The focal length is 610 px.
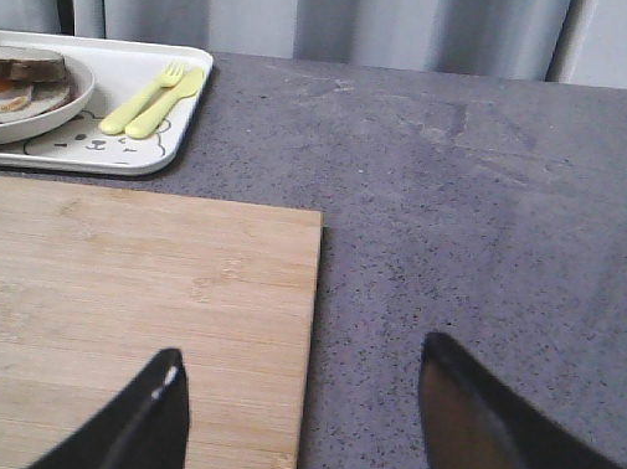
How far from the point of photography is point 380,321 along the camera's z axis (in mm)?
376

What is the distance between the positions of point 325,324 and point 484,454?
11.41 inches

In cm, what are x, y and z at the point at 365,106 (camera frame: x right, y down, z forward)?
(5.4, -13.2, 62.8)

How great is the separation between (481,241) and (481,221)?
1.05 inches

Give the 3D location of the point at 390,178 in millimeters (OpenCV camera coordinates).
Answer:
(65, -48, 516)

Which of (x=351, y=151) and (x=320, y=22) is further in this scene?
(x=320, y=22)

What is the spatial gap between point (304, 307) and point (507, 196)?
0.233 metres

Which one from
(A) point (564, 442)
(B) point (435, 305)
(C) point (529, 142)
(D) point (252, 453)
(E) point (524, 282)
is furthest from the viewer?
(C) point (529, 142)

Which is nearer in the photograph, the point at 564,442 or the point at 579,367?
the point at 564,442

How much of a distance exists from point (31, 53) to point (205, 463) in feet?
1.378

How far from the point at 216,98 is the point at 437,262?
303mm

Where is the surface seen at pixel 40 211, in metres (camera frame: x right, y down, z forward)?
(-0.185, -0.016, 0.410)

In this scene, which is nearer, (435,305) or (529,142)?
(435,305)

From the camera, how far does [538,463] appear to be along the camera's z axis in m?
0.073

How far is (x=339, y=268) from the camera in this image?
0.413 m

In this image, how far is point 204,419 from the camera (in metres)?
0.291

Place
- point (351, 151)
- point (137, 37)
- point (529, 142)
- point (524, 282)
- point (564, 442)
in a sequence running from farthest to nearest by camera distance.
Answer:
point (137, 37) → point (529, 142) → point (351, 151) → point (524, 282) → point (564, 442)

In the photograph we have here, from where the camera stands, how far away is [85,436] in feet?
0.269

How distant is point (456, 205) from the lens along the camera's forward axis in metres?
0.490

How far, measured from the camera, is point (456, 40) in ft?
2.336

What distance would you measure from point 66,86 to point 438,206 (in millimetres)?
340

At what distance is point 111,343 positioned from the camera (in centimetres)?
32.4

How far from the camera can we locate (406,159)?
546 millimetres
